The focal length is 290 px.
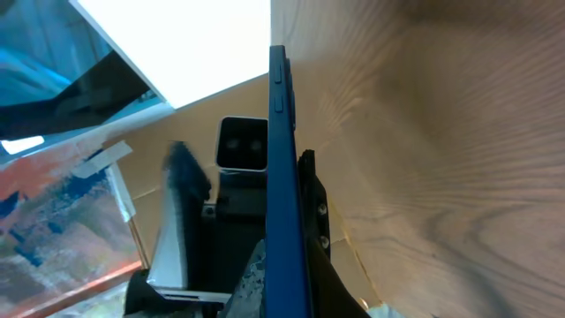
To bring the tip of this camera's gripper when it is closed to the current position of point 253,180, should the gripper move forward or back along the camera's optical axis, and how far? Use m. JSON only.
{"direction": "forward", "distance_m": 0.108}

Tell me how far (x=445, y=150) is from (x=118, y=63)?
767 mm

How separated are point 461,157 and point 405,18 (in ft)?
0.48

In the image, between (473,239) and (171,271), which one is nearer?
(171,271)

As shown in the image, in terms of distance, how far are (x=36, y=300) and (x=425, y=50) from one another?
46.36 inches

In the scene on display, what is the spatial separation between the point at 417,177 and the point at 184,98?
0.74 metres

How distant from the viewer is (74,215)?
2.917 feet

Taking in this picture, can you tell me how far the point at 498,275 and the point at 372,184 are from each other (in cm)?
24.8

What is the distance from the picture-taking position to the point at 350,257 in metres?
0.87

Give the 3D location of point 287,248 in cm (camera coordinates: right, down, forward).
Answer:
(0.2, 2.2, 7.1)

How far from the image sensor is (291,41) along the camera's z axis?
0.63 meters

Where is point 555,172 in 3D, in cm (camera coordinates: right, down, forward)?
(19.2, 1.1, 19.8)

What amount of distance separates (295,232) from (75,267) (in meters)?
1.06

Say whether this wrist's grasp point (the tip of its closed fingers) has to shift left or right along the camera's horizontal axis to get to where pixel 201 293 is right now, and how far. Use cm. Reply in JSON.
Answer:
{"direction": "left", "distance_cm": 4.1}

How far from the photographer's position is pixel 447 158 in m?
0.30

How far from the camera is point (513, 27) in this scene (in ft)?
0.61

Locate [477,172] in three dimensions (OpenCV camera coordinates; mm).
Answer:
(185, 14, 266)

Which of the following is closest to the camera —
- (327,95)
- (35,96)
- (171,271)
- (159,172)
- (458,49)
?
(171,271)

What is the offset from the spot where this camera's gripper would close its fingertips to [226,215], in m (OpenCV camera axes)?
(-0.033, 0.002, 0.086)

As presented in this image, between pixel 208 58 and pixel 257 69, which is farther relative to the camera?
pixel 257 69

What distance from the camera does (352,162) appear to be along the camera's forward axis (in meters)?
0.57

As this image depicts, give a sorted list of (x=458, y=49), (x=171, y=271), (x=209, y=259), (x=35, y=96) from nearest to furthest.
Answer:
1. (x=171, y=271)
2. (x=209, y=259)
3. (x=458, y=49)
4. (x=35, y=96)

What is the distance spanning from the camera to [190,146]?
0.91 metres

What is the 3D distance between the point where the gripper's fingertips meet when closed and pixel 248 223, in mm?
89

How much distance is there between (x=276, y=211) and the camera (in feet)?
0.26

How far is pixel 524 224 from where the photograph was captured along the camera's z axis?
0.787 feet

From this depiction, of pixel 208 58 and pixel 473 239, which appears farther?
pixel 208 58
